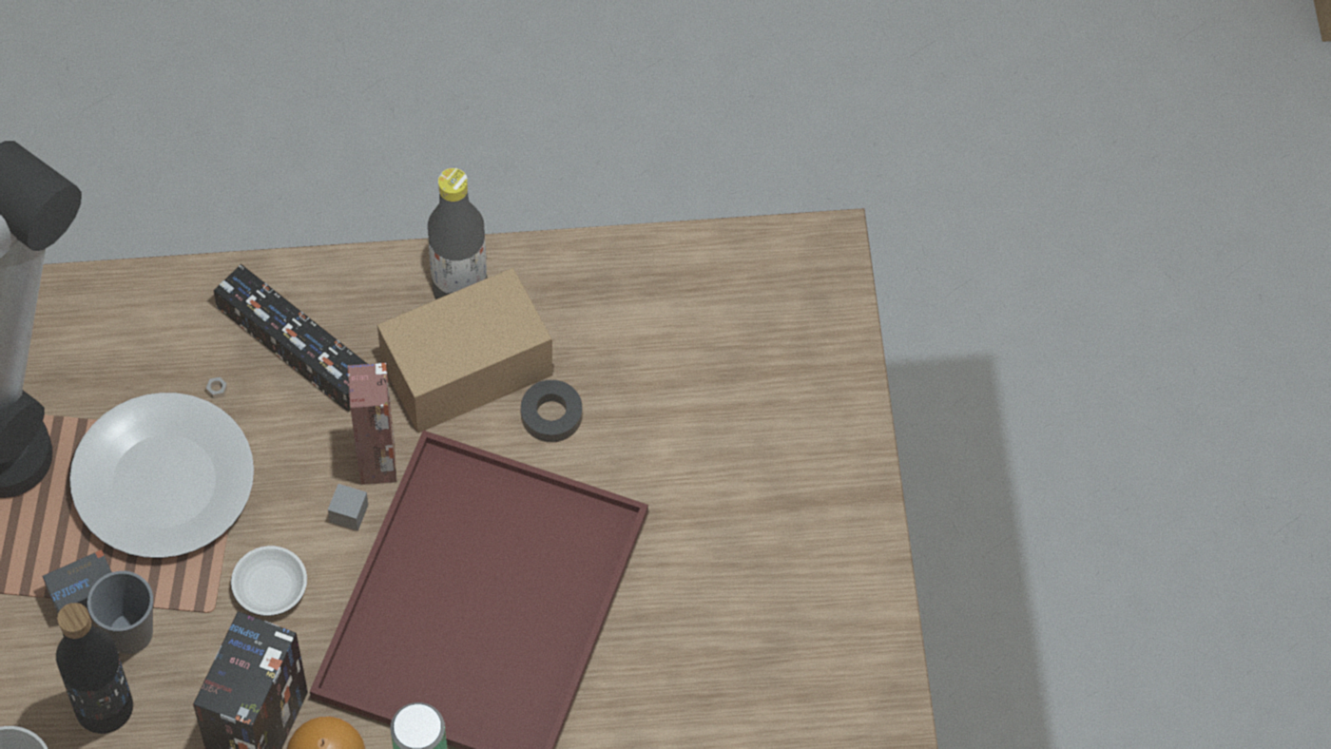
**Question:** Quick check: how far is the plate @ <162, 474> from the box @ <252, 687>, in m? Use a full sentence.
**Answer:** distance from the plate @ <162, 474> to the box @ <252, 687> is roughly 0.36 m

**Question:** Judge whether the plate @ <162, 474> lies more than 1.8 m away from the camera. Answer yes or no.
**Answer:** yes

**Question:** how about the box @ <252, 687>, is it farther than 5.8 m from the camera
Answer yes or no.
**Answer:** no

